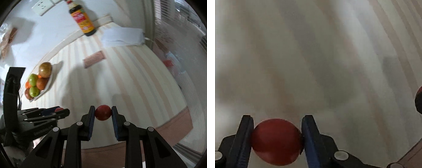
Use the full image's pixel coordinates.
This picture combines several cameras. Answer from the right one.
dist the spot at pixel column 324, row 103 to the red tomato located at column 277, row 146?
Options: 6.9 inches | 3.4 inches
3.4 inches
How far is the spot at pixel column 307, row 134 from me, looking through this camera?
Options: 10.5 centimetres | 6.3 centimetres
10.5 centimetres
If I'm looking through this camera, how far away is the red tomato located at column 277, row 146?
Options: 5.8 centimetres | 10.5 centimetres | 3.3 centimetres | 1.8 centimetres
10.5 centimetres
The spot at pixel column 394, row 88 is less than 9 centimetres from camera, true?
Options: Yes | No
No
